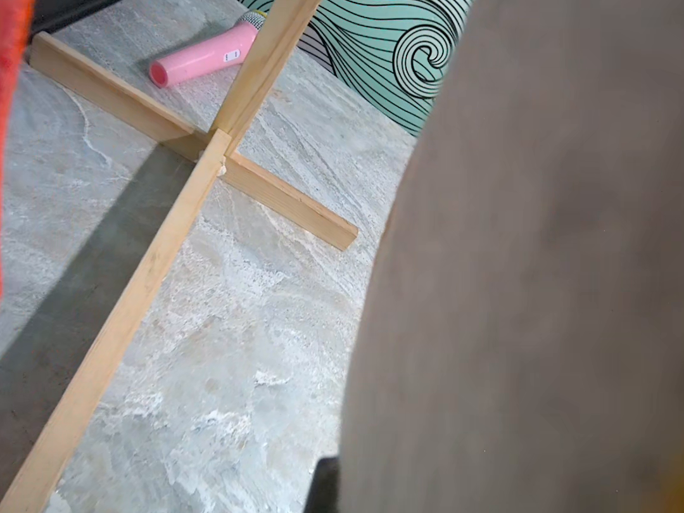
Input: How much further from the lens than the surface at (x=52, y=198) is the surface at (x=320, y=182)?
[A] 128.7 centimetres
[B] 65.7 centimetres
[C] 17.1 centimetres
[D] 33.5 centimetres
Output: C
Input: In this picture, how far from the camera is the surface at (x=92, y=275)?
[A] 37.3 centimetres
[B] 16.2 centimetres
[C] 56.7 centimetres
[D] 24.6 centimetres
Output: D
Input: Is the surface at (x=135, y=175) more in the foreground than the surface at (x=353, y=277)?
[A] No
[B] Yes
Output: B
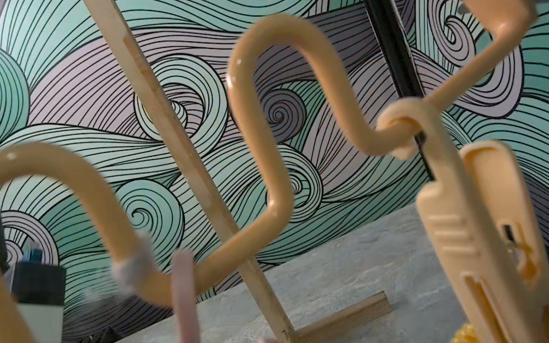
Input: How much further from the lens than the surface at (x=527, y=145) is the surface at (x=364, y=69)?
[A] 189.3 centimetres
[B] 40.4 centimetres
[C] 18.7 centimetres
[D] 87.5 centimetres
Output: C
Input: In this picture, how far from the camera is the surface at (x=347, y=48)?
[A] 65.6 centimetres
[B] 96.4 centimetres
Output: A
Input: Is the surface at (x=171, y=237) more in the foreground than the surface at (x=386, y=38)?
[A] Yes
[B] No
Output: B
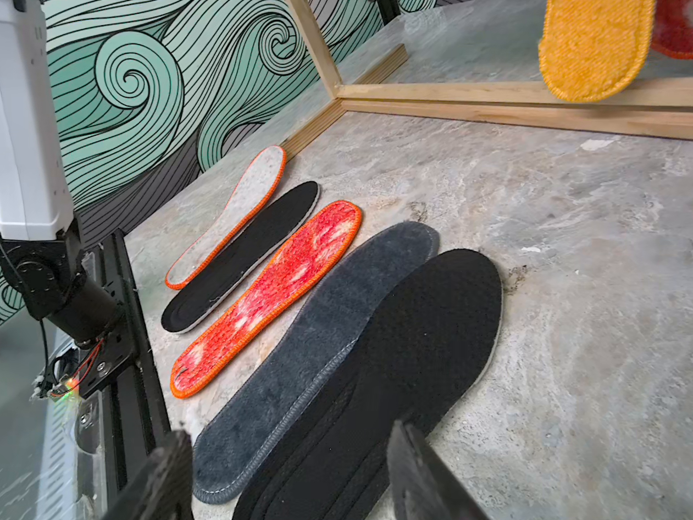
Input: How much further from the lens than the surface at (x=137, y=488) is the surface at (x=459, y=200)?
[A] 15.7 centimetres
[B] 28.7 centimetres
[C] 8.6 centimetres
[D] 4.7 centimetres
Output: B
Input: In this picture, how far from the camera is the surface at (x=556, y=424)?
[A] 10.5 centimetres
[B] 20.4 centimetres
Output: B
Input: Is the surface at (x=366, y=297) more in the foreground than the surface at (x=659, y=303)?
[A] Yes
[B] No
Output: B
